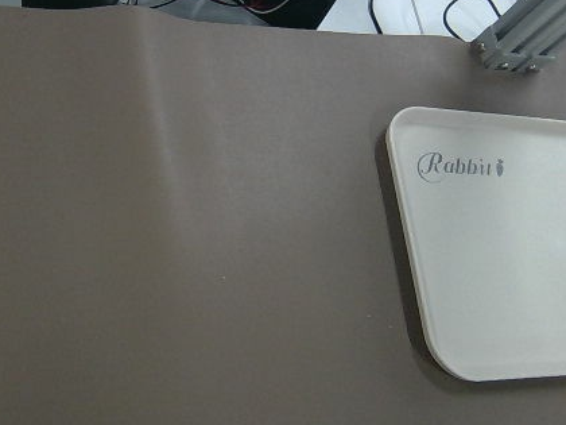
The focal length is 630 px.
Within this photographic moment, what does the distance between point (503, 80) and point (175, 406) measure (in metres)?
0.42

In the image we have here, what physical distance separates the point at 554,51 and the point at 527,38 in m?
0.04

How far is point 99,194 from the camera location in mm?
413

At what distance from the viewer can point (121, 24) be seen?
1.535 ft

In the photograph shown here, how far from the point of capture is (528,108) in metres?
0.60

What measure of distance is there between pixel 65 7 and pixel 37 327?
0.26 metres

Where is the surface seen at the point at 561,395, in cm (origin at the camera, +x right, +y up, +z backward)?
(20.8, -13.8, -48.9)

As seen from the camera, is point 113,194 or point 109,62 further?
point 109,62

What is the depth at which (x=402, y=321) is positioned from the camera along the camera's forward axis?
46.3cm

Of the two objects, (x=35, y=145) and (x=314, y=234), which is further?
(x=314, y=234)

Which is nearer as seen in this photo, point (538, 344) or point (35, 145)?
point (35, 145)

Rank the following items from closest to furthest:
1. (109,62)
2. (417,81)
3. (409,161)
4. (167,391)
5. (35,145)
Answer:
(167,391) < (35,145) < (109,62) < (409,161) < (417,81)

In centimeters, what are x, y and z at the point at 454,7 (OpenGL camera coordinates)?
(20.4, 24.5, -77.5)

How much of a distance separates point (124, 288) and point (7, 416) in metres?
0.10

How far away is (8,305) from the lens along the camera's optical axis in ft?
1.20

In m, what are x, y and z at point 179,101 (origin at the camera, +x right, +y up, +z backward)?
(-0.077, 0.082, -0.463)

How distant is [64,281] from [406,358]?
0.24m

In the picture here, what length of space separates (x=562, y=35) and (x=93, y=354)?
0.47 meters

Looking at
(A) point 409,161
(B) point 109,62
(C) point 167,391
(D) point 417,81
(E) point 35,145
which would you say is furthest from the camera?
(D) point 417,81

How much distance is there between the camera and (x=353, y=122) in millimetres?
516

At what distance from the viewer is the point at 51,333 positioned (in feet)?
1.21

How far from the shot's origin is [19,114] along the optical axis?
41.3cm

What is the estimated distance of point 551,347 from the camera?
50.1 centimetres
